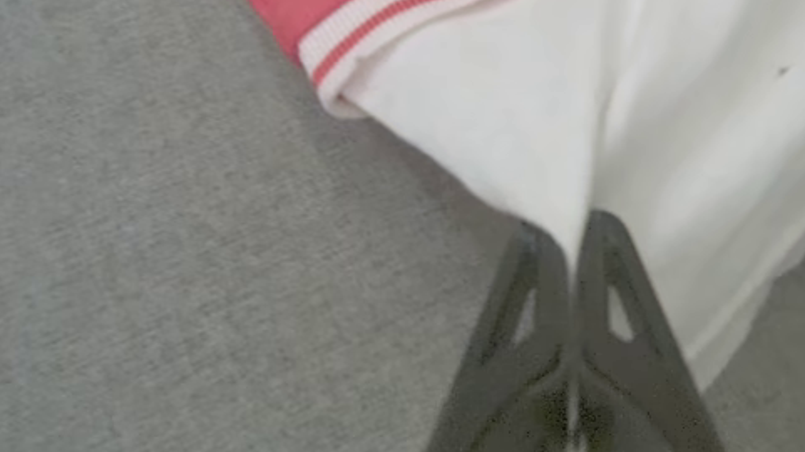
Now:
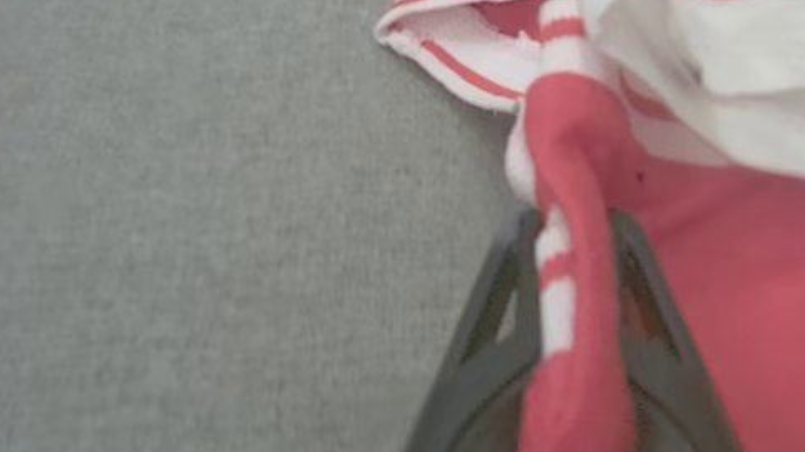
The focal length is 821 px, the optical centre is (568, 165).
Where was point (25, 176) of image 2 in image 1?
out of view
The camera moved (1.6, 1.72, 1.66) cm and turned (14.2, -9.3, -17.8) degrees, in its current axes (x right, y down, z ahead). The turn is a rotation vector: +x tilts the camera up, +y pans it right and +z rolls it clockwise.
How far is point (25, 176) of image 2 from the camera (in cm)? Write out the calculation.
In image 1: out of view, so can't triangulate
Estimated depth ≈ 17.2 cm
